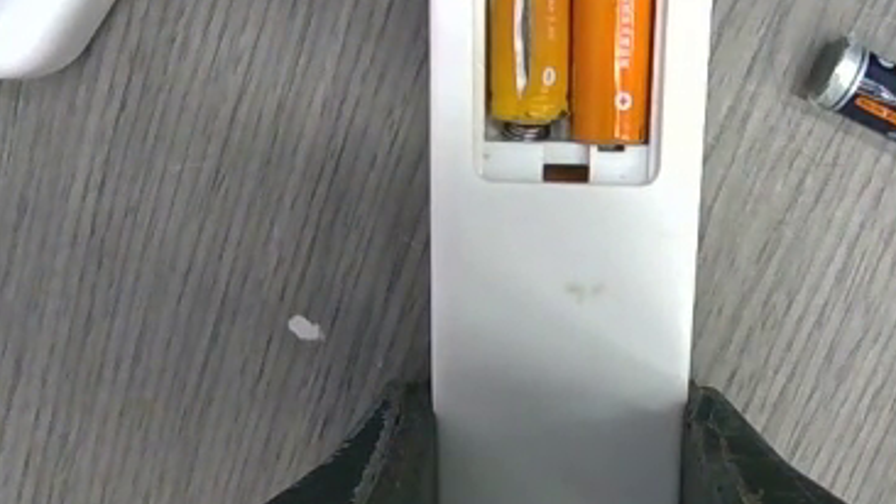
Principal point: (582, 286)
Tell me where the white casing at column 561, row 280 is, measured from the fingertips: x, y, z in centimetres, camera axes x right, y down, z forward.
(0.1, -1.9, -2.3)
